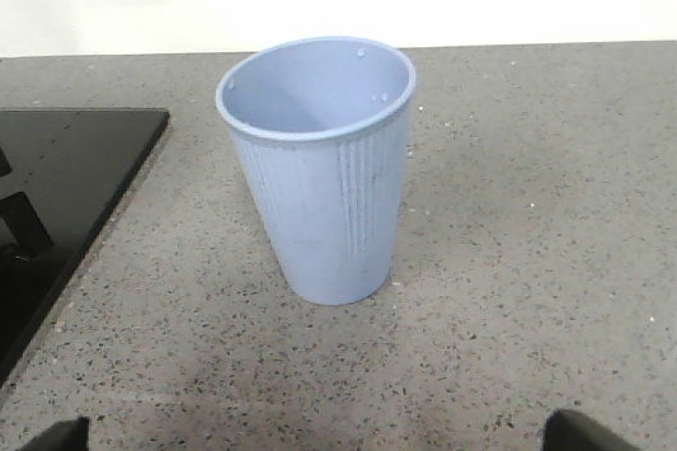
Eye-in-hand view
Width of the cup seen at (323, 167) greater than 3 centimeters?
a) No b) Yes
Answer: b
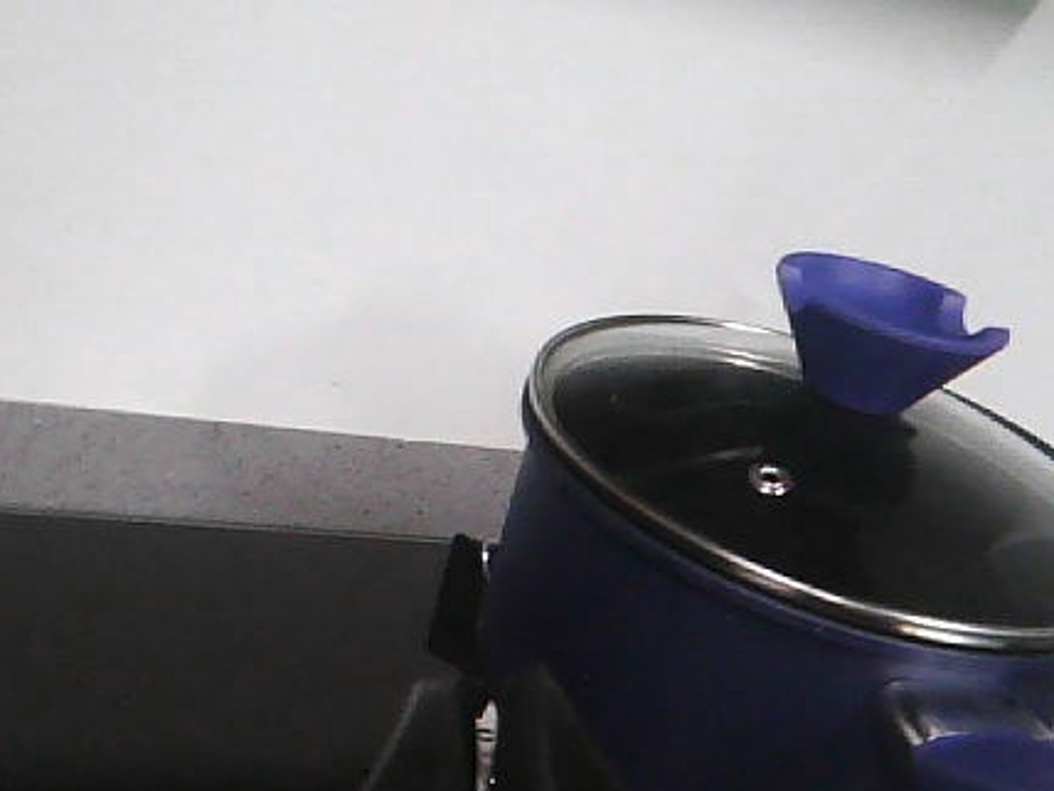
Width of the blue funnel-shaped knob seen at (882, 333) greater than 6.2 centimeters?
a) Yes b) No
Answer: b
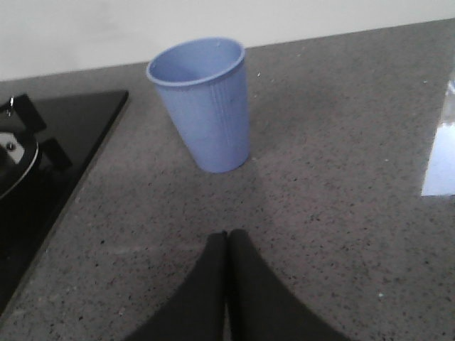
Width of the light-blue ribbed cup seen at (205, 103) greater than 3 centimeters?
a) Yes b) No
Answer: a
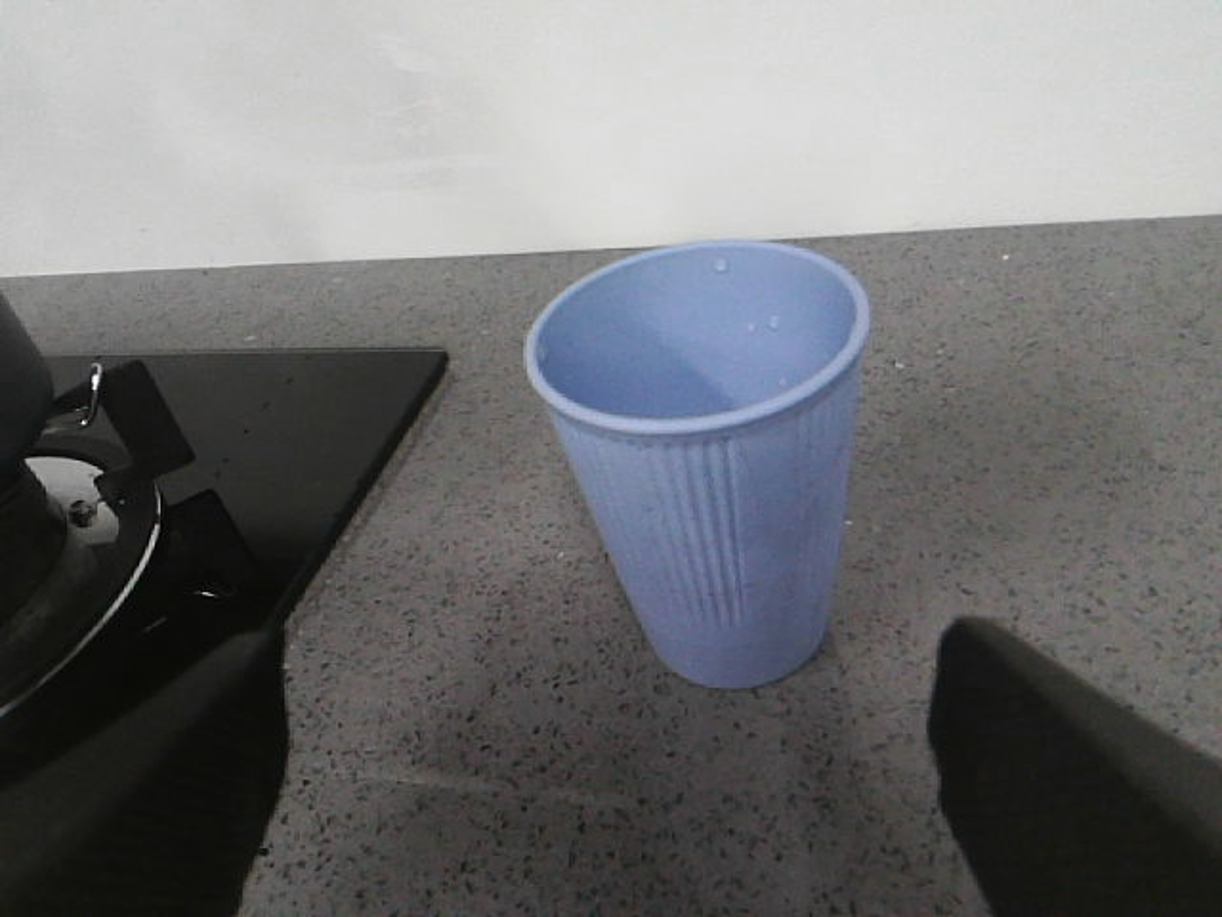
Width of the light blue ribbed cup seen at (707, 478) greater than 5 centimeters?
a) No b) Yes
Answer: b
